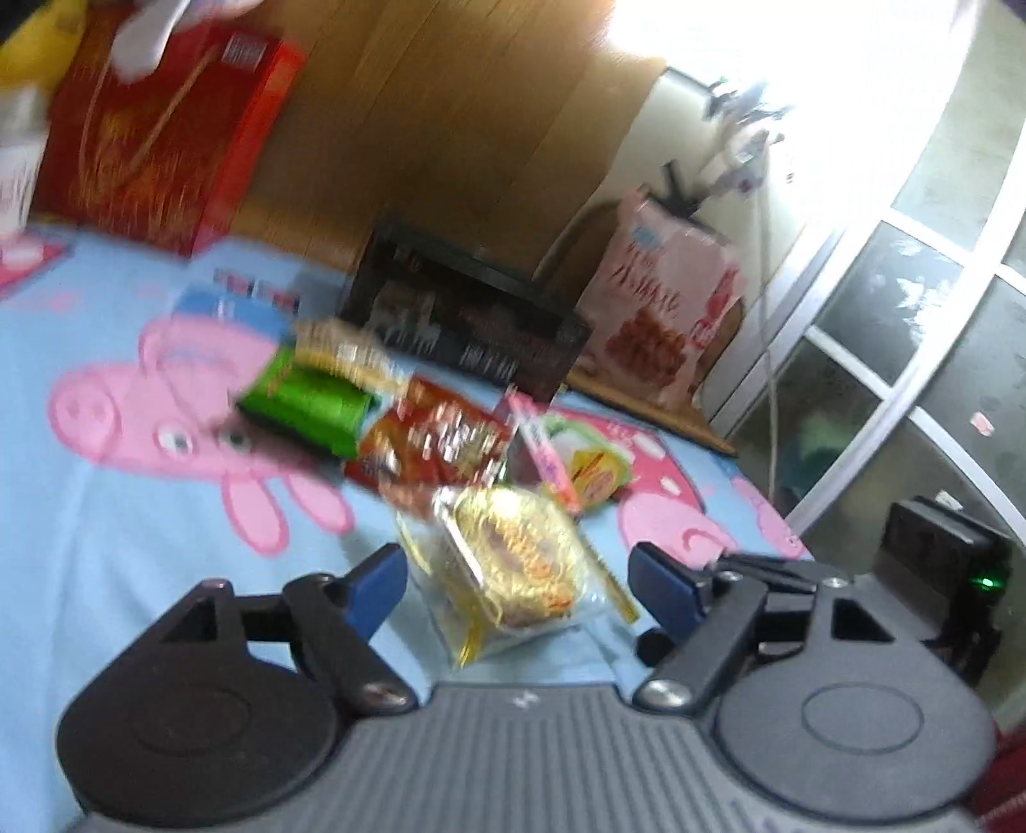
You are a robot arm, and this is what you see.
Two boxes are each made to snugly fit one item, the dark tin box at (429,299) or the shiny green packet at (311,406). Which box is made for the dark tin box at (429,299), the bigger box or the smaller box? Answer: The bigger box.
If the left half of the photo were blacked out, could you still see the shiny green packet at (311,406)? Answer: No.
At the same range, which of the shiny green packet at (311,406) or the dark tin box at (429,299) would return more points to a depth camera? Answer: The dark tin box.
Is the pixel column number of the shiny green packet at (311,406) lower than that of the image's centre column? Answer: Yes.
